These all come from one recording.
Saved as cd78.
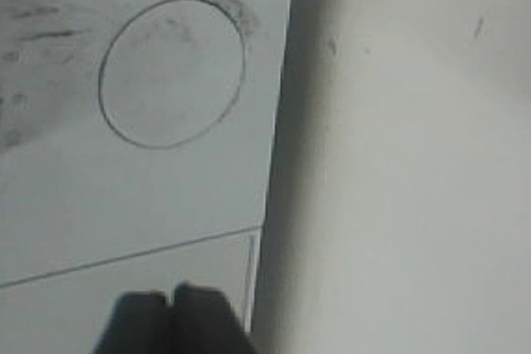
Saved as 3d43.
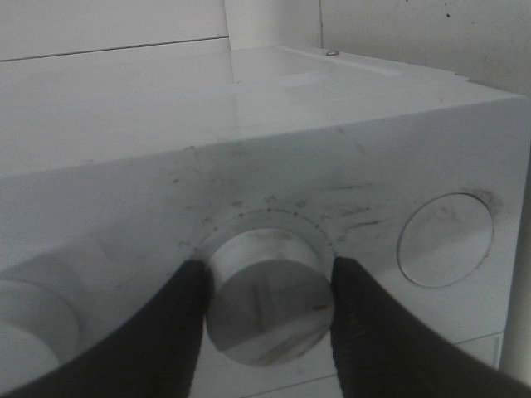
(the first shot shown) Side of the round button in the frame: left.
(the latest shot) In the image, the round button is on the right.
